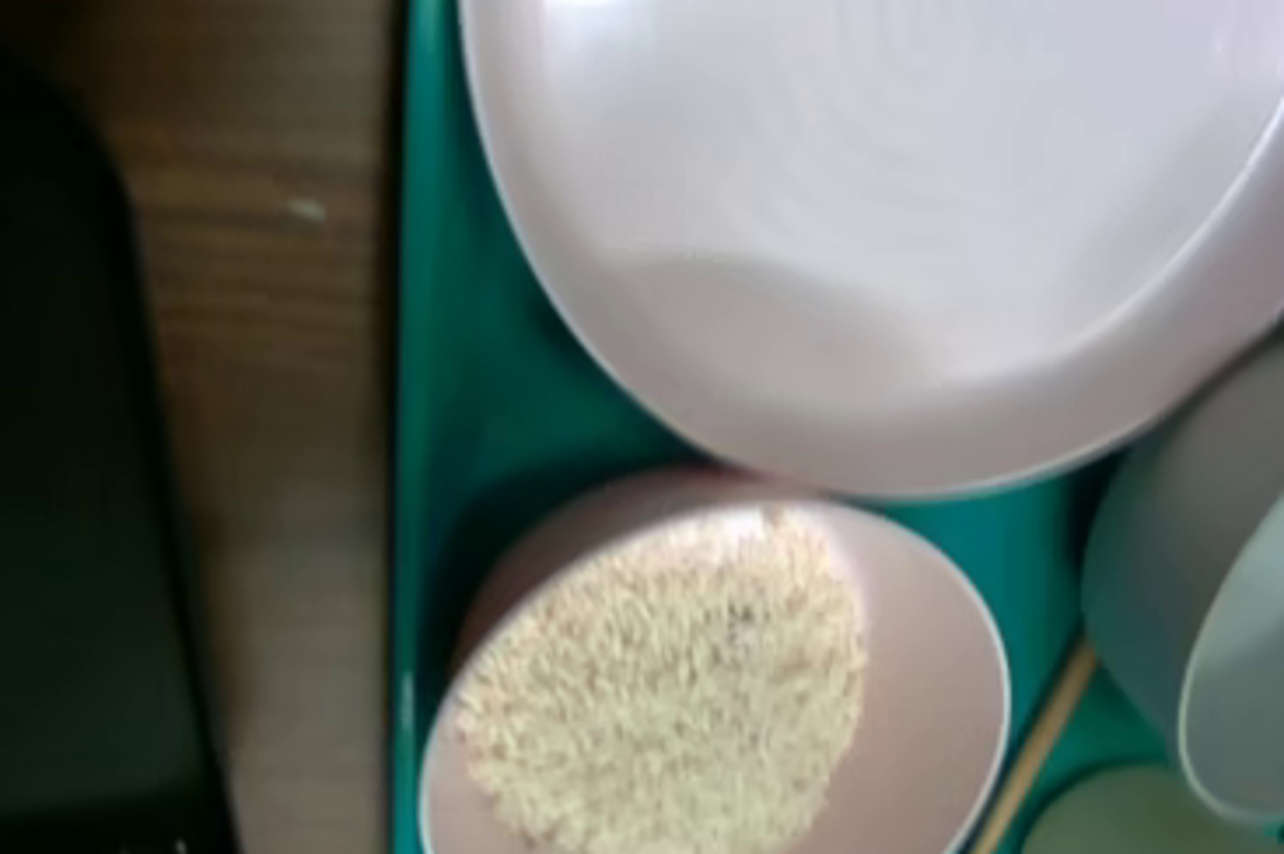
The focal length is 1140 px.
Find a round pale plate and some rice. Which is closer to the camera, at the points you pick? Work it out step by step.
Round pale plate: at (928, 183), depth ≈ 22.2 cm
Rice: at (662, 691), depth ≈ 24.8 cm
Depths: 22.2 < 24.8
Closer: round pale plate
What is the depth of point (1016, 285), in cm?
23.7
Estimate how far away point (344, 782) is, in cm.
26.3
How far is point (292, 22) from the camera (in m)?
0.188
